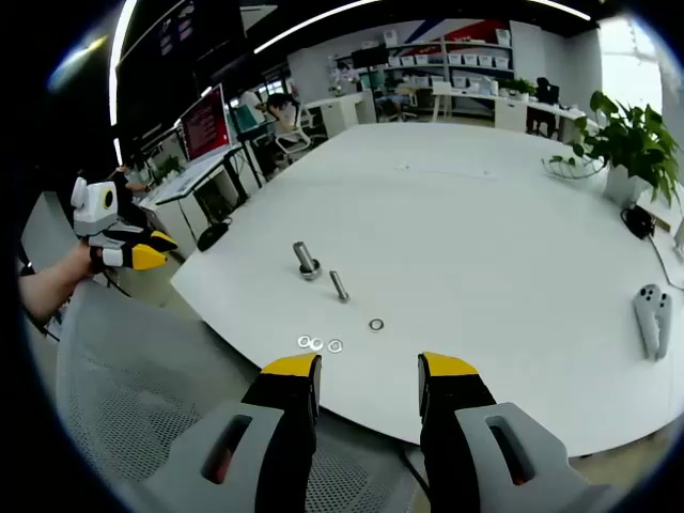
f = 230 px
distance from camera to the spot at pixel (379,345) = 0.266 meters.
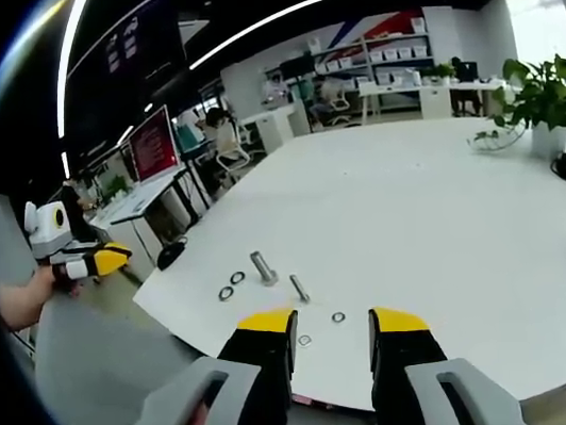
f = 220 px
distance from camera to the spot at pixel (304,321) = 0.307 meters.
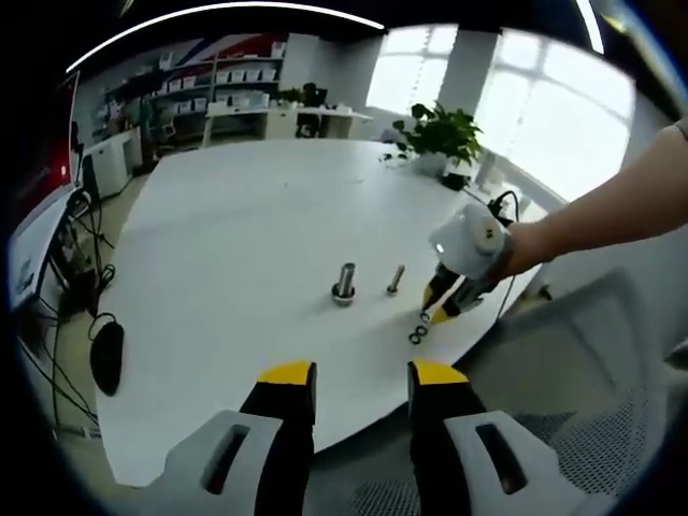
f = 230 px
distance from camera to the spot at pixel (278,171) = 0.671 meters.
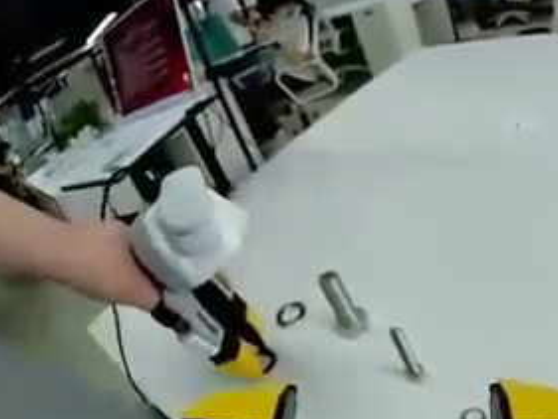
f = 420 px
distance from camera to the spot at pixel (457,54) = 1.025 meters.
